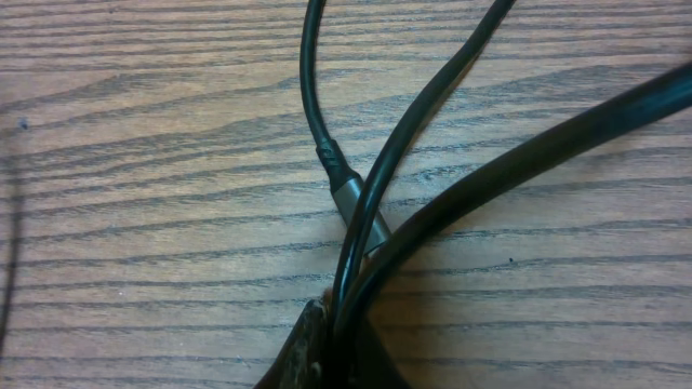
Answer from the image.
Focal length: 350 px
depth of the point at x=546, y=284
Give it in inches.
Around 3.9 inches.
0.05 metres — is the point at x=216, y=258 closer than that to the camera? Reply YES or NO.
NO
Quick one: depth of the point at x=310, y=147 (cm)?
11.4 centimetres from the camera.
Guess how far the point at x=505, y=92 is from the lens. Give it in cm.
It's 11.0 centimetres away.
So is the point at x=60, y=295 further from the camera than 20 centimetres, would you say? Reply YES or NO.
NO
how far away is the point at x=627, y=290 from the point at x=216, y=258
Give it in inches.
Looks like 4.7 inches.
